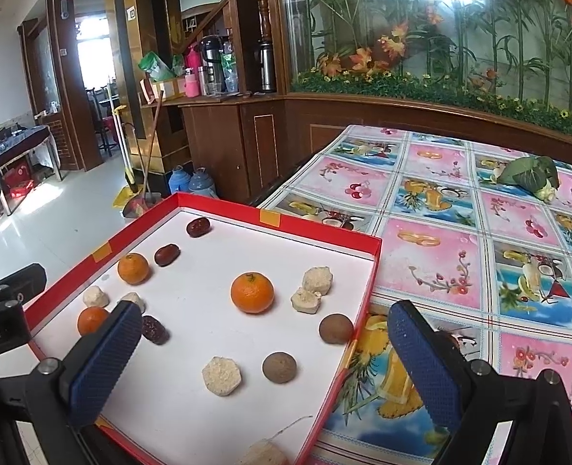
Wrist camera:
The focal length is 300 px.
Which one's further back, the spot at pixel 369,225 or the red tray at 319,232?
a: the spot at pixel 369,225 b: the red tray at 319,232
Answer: a
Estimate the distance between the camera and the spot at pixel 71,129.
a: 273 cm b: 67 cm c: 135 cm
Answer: a
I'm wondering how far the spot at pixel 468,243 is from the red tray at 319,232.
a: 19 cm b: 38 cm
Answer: a
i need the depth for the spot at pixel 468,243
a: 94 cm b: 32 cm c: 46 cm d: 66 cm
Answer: b
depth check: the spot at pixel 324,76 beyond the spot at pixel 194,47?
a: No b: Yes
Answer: a
